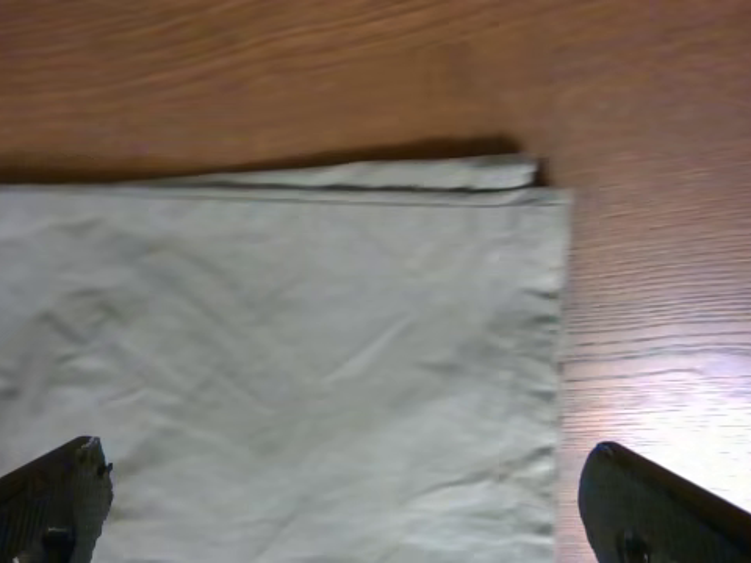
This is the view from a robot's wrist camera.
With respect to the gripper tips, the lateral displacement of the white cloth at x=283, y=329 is 3 centimetres left.
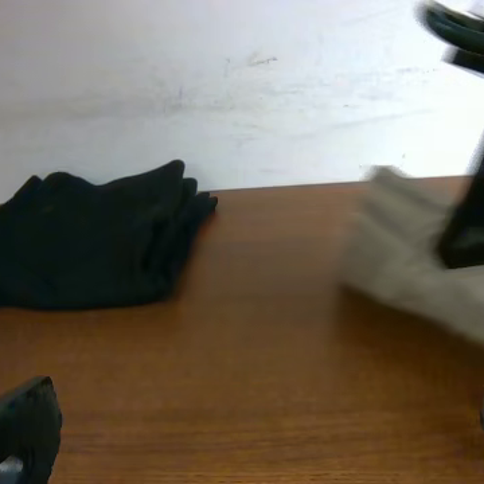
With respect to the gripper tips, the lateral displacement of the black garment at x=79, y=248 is 21 centimetres left.
